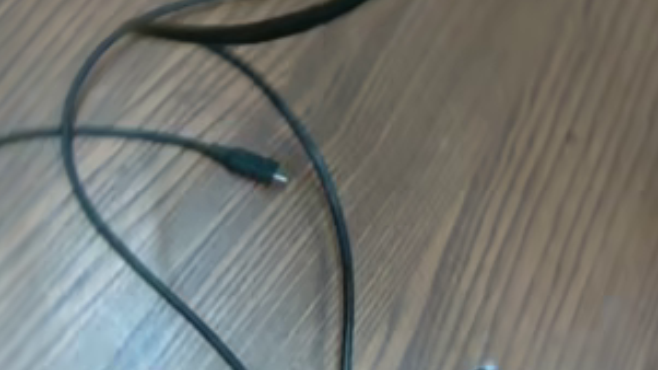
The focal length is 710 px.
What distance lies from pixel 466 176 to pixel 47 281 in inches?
8.31

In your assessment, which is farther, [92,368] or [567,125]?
[567,125]

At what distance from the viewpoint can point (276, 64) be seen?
0.377 m

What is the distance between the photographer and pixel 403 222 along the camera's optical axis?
0.357 metres

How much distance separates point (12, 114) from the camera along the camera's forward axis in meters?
0.339

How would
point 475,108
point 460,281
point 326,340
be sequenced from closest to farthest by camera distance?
point 326,340 < point 460,281 < point 475,108

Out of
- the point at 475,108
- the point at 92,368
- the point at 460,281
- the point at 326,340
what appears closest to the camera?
the point at 92,368

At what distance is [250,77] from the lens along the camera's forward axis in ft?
1.217

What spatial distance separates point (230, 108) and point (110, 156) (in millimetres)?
64

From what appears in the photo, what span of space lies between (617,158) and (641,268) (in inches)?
2.46

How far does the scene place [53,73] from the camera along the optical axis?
0.351 m

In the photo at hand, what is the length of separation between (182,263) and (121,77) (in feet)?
0.334

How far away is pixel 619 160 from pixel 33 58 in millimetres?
317

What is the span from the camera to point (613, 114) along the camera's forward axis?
40.6 centimetres

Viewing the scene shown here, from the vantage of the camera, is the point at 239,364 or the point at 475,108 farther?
the point at 475,108

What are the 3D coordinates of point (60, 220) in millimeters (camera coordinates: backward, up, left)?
(-326, -16, 123)

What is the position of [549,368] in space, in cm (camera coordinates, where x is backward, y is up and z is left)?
(-34.4, -8.8, -10.6)

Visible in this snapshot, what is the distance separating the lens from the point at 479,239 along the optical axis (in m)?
0.362

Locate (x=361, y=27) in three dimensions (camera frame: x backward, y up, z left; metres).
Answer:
(-0.396, 0.088, -0.018)

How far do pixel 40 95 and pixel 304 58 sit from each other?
13.6cm

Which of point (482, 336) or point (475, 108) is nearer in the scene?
point (482, 336)

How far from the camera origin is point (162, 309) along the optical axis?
320 mm

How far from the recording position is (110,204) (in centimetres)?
33.3
